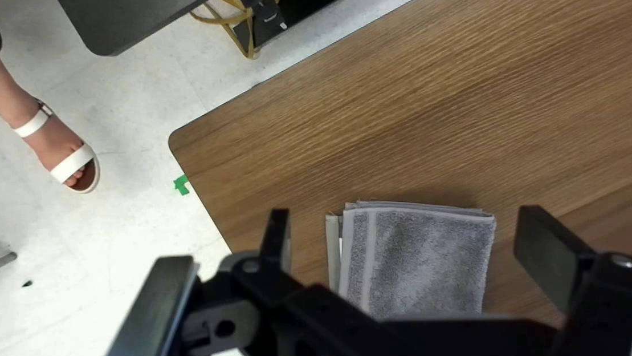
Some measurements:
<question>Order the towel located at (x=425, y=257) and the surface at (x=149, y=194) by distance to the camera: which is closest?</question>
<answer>towel located at (x=425, y=257)</answer>
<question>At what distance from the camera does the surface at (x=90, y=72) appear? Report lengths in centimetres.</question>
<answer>119.0</answer>
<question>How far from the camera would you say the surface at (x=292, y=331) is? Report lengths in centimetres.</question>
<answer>9.0</answer>
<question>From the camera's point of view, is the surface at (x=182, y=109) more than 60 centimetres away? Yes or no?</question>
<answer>Yes.</answer>
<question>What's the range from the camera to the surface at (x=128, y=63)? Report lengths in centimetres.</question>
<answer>117.3</answer>
